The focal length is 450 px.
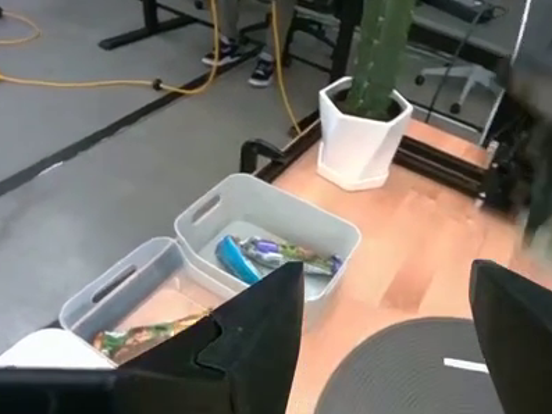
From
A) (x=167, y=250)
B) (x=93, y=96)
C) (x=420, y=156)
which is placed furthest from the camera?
(x=93, y=96)

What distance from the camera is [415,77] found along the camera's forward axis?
10.147 ft

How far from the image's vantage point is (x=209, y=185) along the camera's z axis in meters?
2.060

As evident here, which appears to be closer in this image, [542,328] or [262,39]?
[542,328]

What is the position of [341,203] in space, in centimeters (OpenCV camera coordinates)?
(10.6, -0.6, 71.1)

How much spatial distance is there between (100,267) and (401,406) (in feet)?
4.647

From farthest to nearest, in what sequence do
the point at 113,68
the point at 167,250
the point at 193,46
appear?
the point at 193,46 > the point at 113,68 > the point at 167,250

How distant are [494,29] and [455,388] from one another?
33.91 inches

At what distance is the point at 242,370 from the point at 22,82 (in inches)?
114.04

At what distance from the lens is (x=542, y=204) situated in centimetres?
28.0

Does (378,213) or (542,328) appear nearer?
(542,328)

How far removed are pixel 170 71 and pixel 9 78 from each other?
0.826 meters

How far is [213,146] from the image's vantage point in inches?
89.68

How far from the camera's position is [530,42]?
978 mm

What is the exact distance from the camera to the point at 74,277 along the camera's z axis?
164.0 centimetres

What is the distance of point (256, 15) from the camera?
3.398 metres

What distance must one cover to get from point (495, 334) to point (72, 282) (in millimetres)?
1718

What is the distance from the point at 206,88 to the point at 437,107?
1470mm

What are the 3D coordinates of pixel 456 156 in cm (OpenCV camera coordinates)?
(35.0, -9.8, 83.2)

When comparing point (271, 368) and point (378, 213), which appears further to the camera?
point (378, 213)

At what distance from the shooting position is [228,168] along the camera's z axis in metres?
2.156

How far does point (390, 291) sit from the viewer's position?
1.935 ft

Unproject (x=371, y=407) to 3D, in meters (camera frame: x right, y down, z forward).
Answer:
(0.102, 0.214, 0.469)
